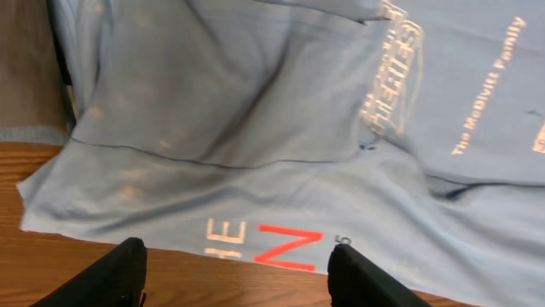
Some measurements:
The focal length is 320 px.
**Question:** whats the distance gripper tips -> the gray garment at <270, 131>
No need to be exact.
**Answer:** About 16 centimetres straight-line.

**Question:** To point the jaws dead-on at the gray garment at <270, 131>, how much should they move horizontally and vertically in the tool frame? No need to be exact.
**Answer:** Move 2 centimetres right and 3 centimetres down.

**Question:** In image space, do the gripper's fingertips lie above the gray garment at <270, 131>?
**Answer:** No.

